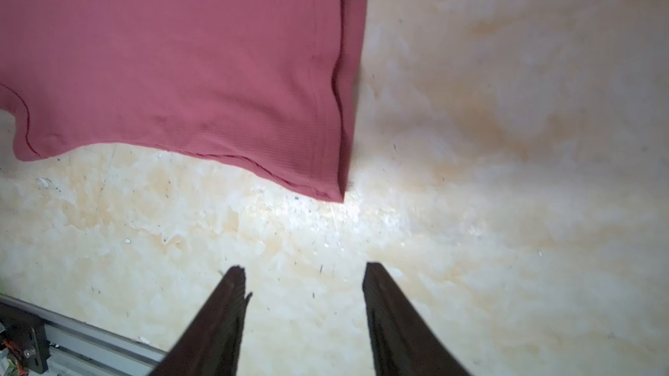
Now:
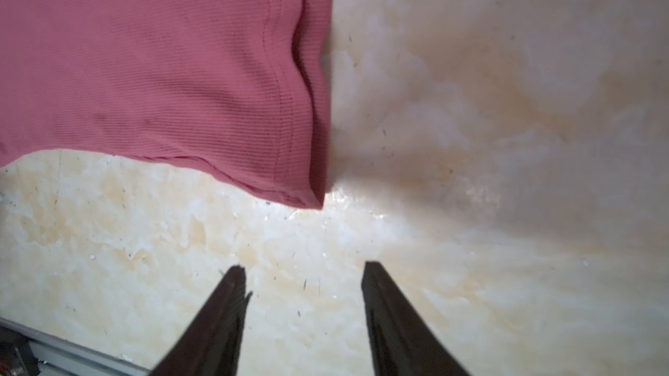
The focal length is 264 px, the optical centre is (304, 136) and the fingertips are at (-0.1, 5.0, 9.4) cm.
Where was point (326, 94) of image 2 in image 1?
[352, 115]
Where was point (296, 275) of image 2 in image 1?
[314, 260]
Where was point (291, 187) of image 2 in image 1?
[323, 183]
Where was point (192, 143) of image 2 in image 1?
[243, 144]
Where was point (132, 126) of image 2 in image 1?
[190, 128]
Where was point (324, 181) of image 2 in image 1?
[345, 181]
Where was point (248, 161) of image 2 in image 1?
[289, 161]
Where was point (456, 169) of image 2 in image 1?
[447, 177]
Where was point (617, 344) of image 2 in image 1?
[564, 320]
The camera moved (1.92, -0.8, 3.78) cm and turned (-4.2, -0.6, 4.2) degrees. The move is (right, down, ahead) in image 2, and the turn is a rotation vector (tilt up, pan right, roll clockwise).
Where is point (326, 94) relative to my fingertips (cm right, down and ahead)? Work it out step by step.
In image 1: (352, 115)
Lens distortion: small
With the camera's turn undone = (352, 115) rotated by (4.2, 0.6, -4.2) degrees = (353, 92)
Parallax in x = 353 - 326 = 27 px
Pixels from centre = 353 - 304 = 49 px
Depth = (focal length * move right - pixels from centre * move ahead) / parallax = (264 * 1.92 - 49 * 3.78) / 27 = (506.88 - 185.22) / 27 = 321.66 / 27 = 11.9 cm
Right of the camera = (x - centre x) * depth / focal length = (326 - 304) * 11.9 / 264 = 1.0 cm
Down from the camera = (y - centre y) * depth / focal length = (94 - 136) * 11.9 / 264 = -1.9 cm
Offset = (right, down, depth) - fingertips = (1.0, -1.9, 11.9) - (-0.1, 5.0, 9.4) = (1.1, -6.9, 2.5) cm
Between the fingers? no
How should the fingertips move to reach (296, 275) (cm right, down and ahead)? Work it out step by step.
In image 1: (314, 260)
Lens distortion: small
With the camera's turn undone = (314, 260) rotated by (4.2, 0.6, -4.2) degrees = (325, 236)
Parallax in y = 236 - 275 = -39 px
Pixels from centre = 236 - 136 = 100 px
Depth = (focal length * move down - pixels from centre * move ahead) / parallax = (264 * (-0.8) - 100 * 3.78) / (-39) = (-211.2 - 378) / (-39) = -589.2 / (-39) = 15.1 cm
Right of the camera ~ -0.4 cm
Down from the camera ~ 7.5 cm
Offset = (right, down, depth) - fingertips = (-0.4, 7.5, 15.1) - (-0.1, 5.0, 9.4) = (-0.3, 2.5, 5.7) cm
Between the fingers? no
